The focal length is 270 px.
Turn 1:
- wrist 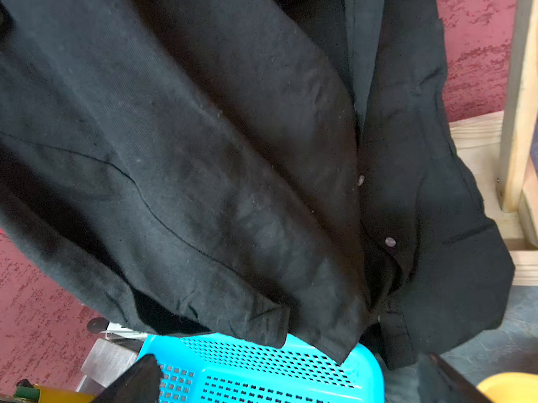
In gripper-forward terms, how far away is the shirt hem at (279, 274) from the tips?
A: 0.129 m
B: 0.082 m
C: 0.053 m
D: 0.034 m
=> B
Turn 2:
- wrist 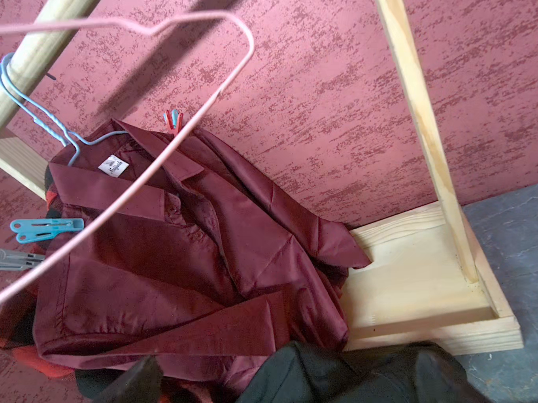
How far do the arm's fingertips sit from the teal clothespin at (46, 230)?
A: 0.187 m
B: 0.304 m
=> B
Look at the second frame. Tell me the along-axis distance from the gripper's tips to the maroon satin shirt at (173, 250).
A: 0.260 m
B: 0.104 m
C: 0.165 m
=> A
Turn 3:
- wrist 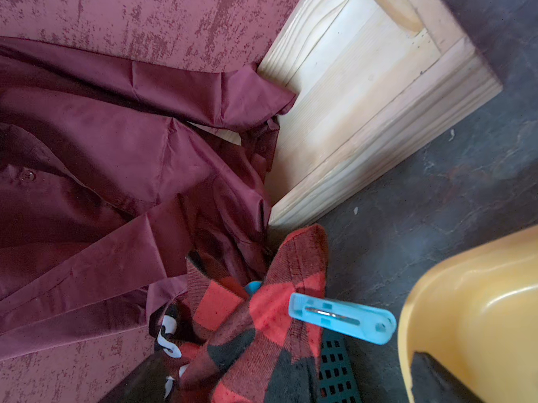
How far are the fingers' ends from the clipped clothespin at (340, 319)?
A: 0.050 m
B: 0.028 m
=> A
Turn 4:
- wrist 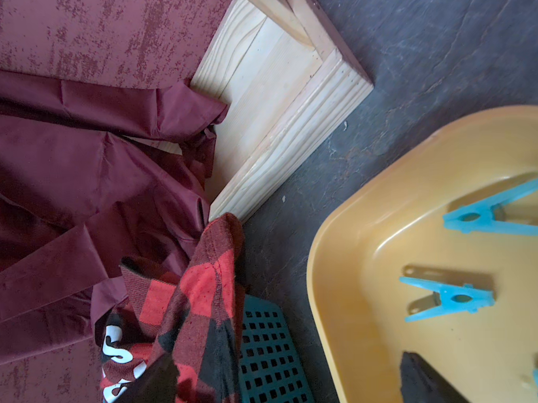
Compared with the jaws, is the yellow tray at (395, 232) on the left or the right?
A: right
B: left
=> A
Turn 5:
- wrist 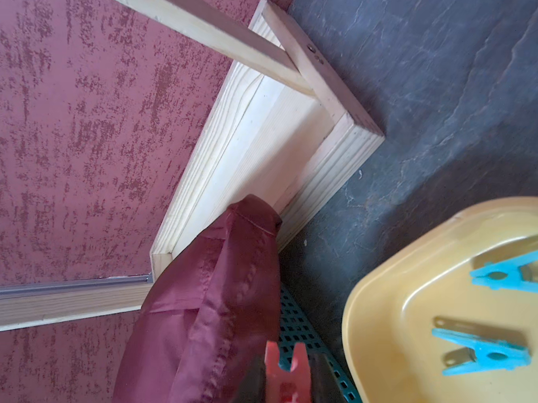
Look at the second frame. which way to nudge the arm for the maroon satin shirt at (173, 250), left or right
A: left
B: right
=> A
